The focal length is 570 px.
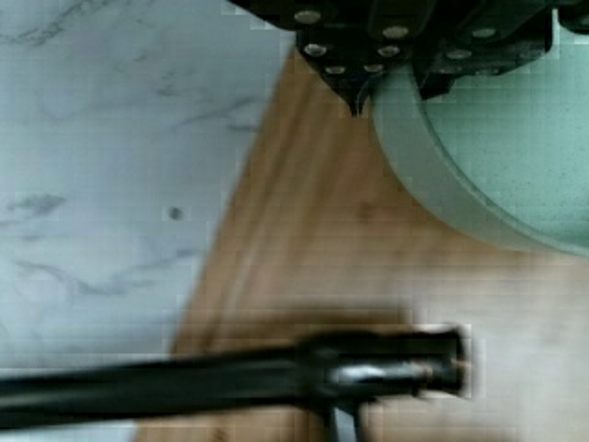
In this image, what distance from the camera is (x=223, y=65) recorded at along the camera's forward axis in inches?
12.05

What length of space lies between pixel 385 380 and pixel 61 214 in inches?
8.24

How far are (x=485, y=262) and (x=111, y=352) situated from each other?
19.4 centimetres

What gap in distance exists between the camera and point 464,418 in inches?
10.14

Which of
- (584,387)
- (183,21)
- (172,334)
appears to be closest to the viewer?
(584,387)

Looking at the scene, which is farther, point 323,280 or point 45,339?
point 45,339

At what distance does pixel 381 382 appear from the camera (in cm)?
19.2

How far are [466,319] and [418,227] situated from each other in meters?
0.046

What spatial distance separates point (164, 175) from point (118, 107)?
0.162ft

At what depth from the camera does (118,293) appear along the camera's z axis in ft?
0.993

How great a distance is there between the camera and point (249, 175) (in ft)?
0.909

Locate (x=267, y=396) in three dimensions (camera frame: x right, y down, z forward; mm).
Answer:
(-9, 61, 199)

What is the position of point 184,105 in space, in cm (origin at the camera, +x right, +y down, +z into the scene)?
(-6.0, -6.3, 30.8)

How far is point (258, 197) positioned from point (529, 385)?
14.7 centimetres

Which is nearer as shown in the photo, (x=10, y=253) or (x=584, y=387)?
(x=584, y=387)

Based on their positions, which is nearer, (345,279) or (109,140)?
(345,279)

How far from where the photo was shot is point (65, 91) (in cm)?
32.2

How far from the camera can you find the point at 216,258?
27.7 centimetres

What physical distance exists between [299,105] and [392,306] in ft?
0.346

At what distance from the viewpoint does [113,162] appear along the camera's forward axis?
1.022 feet

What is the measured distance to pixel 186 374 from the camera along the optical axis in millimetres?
203

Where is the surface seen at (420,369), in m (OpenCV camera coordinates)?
(0.041, 0.049, 0.190)

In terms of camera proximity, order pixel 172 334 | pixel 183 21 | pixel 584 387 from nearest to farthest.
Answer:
1. pixel 584 387
2. pixel 172 334
3. pixel 183 21
